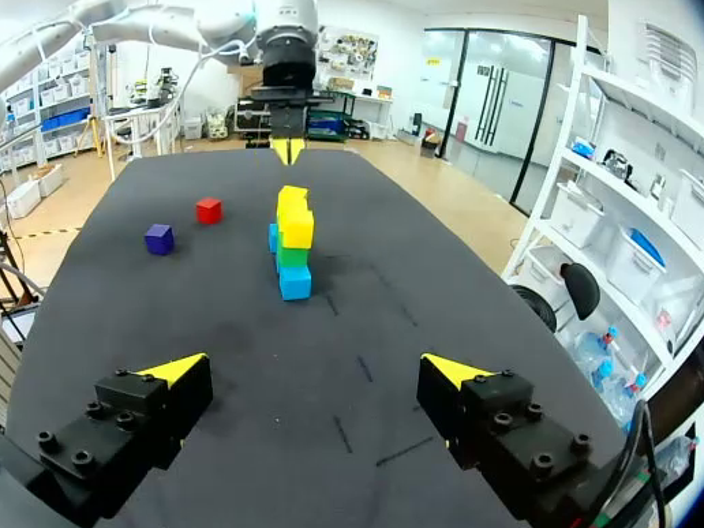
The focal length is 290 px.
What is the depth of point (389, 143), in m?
4.290
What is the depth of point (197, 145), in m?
3.351
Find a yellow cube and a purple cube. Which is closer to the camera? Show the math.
Yellow cube: pixel (296, 223), depth ~ 28.9 cm
Purple cube: pixel (160, 236), depth ~ 33.7 cm
Compare the depths: 28.9 < 33.7
Answer: yellow cube
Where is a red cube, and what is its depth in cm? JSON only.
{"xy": [209, 209], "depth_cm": 41.3}
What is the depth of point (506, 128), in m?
2.921
